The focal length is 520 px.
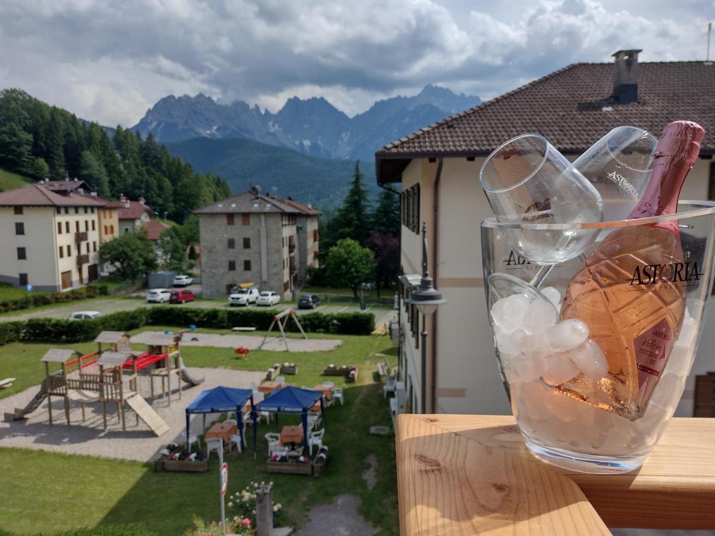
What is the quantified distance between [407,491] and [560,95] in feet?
44.7

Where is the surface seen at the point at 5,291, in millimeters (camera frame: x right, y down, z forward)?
(-30614, 2048, 45281)

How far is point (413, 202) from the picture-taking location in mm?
12781

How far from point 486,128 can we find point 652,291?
1066 centimetres

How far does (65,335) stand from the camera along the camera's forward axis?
1185 inches

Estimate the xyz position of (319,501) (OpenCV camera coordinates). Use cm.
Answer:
(-88, 535, 1193)

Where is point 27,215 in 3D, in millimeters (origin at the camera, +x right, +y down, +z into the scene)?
(-29726, -4753, 46906)

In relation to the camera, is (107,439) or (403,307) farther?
(403,307)

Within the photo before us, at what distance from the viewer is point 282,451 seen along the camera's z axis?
1395 centimetres

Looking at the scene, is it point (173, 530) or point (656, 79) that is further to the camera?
point (656, 79)

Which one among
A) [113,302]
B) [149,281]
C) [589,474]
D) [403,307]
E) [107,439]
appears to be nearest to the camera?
[589,474]

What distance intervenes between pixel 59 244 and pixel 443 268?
157 feet

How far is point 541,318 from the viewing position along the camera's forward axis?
975mm

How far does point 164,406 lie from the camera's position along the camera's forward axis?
63.7 ft

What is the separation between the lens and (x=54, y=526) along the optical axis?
11016 millimetres

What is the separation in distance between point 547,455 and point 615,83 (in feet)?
45.6

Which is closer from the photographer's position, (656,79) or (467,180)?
(467,180)

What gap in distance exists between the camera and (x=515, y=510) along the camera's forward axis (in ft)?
2.57

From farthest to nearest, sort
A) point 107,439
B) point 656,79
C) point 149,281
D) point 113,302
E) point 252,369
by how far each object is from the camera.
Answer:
point 149,281 → point 113,302 → point 252,369 → point 107,439 → point 656,79

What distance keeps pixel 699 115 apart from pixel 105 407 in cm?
1959

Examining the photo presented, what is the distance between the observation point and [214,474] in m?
13.5

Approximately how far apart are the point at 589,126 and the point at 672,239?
11249 millimetres

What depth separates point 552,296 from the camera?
3.54 ft
